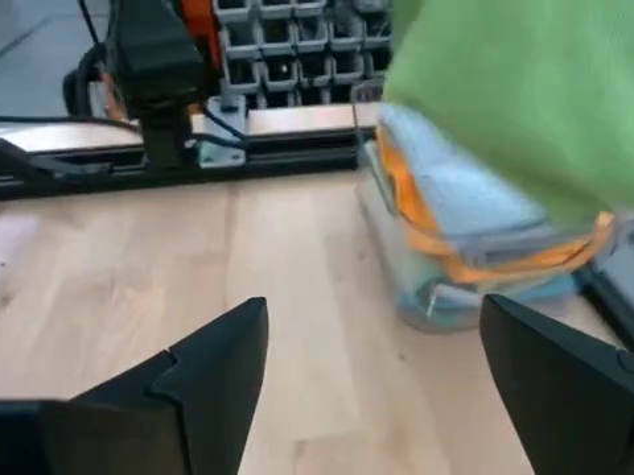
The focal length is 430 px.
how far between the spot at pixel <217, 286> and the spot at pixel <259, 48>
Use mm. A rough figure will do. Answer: About 1898 millimeters.
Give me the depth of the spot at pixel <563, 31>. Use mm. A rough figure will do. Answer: It's 162 millimeters away.
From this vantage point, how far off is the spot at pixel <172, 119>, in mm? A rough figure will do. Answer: Looks like 449 millimeters.
